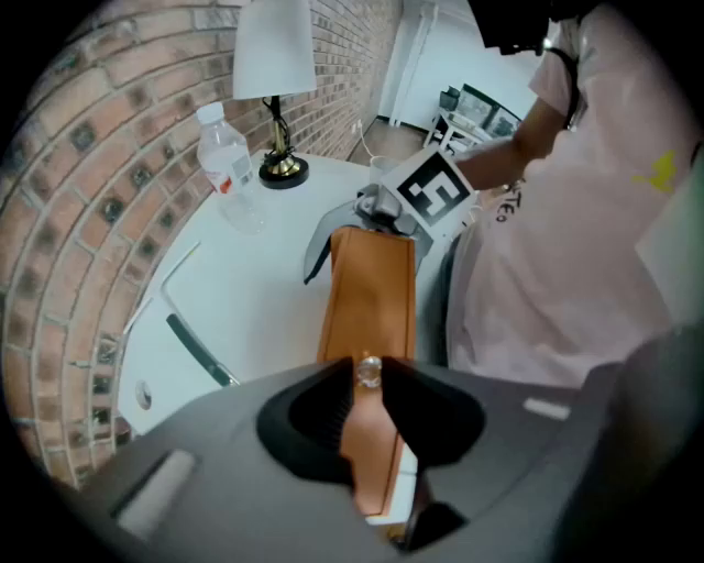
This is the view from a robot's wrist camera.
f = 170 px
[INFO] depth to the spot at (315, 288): 9.8 inches
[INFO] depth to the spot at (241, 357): 7.5 inches
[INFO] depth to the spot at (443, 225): 5.5 inches
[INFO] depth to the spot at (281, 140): 10.7 inches
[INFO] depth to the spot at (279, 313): 8.8 inches
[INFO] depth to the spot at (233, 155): 6.0 inches
